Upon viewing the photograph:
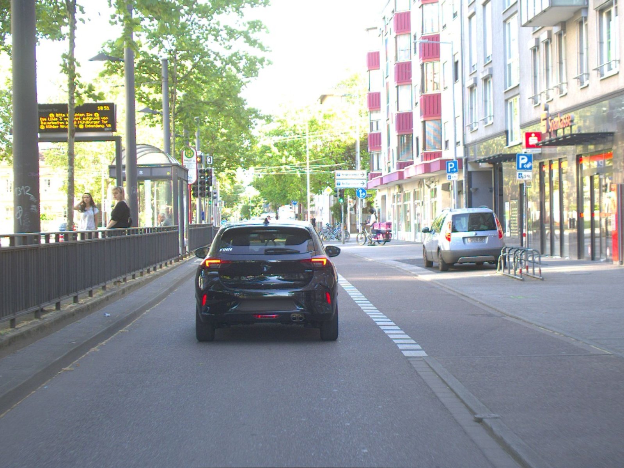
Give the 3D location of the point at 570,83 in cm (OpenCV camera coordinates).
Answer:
(762, -441, 3953)

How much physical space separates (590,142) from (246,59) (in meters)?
13.9

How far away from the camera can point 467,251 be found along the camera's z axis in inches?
1337

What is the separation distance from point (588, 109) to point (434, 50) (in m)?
27.0

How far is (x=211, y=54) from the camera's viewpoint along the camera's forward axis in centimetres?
4191

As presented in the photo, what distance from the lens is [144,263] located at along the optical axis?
81.3 feet

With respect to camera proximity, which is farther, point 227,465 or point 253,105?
point 253,105

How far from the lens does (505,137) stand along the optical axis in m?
50.2

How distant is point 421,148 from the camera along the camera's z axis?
76.4 m

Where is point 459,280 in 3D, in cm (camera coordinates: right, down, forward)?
(351, 111, 3183)

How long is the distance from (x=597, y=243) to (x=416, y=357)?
24.0 m

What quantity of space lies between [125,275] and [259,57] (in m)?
23.8

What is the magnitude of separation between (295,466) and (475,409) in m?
2.69

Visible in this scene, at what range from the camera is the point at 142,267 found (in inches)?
961

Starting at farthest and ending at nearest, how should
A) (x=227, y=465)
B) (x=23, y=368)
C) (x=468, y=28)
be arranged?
(x=468, y=28)
(x=23, y=368)
(x=227, y=465)

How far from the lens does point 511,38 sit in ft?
159

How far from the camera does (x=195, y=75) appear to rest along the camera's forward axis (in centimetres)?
4486

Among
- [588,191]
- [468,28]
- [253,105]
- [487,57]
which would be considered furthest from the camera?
[468,28]

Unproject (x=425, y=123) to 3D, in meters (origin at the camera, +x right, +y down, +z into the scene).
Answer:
(6.23, -6.05, 73.70)

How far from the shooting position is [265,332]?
1509 cm

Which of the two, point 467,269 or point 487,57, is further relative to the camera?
point 487,57

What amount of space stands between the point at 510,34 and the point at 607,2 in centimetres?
1332
